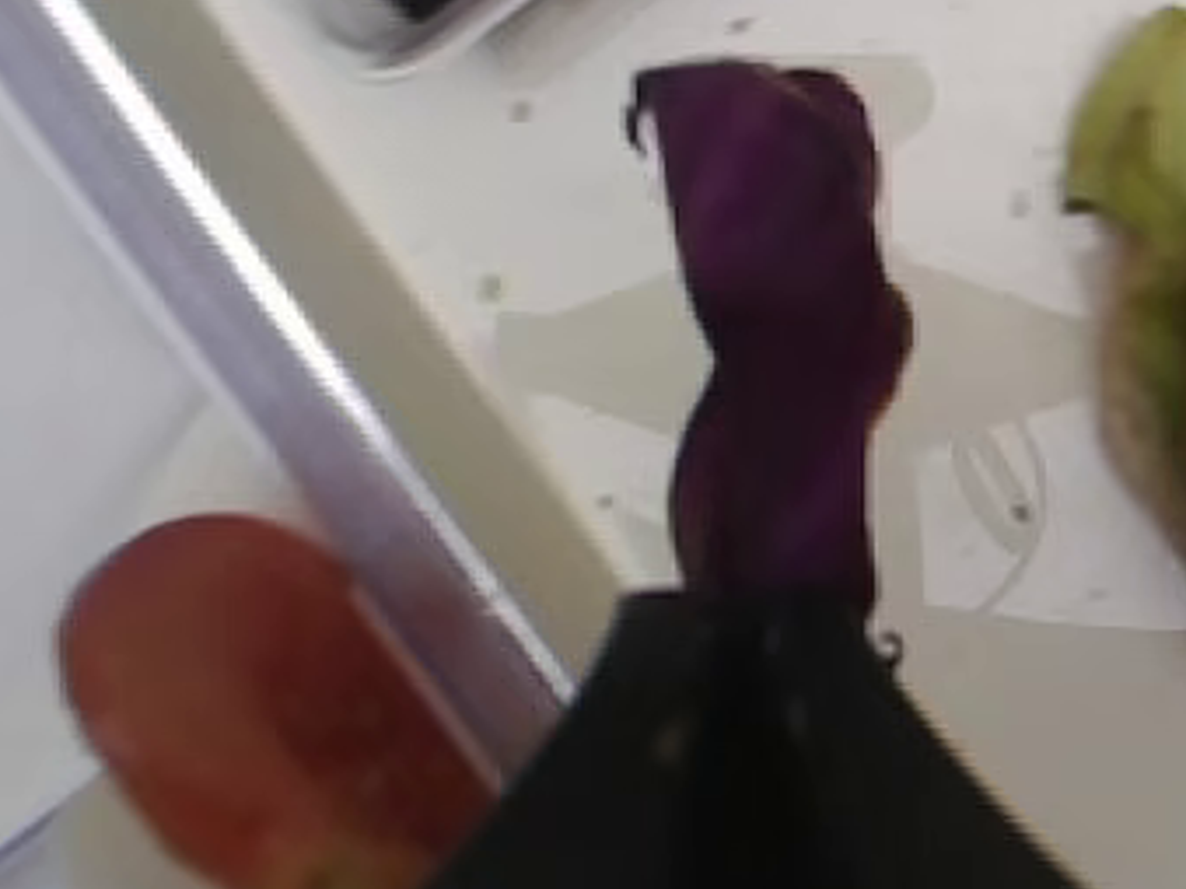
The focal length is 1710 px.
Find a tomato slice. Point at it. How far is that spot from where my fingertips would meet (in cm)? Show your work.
Where the fingertips would meet: pixel (743, 717), depth ≈ 12.1 cm
Tomato slice: pixel (271, 733), depth ≈ 20.6 cm
Ahead = object depth - fingertip depth = 20.6 - 12.1 = 8.5 cm
Right of the fingertips ≈ -5.6 cm
Down from the fingertips ≈ 2.1 cm
Distance = sqrt(ahead^2 + right^2 + down^2) = sqrt(8.5^2 + (-5.6)^2 + 2.1^2) = 10.4 cm
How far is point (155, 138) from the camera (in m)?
0.22
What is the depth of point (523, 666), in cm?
22.6
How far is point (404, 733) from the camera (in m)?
0.22
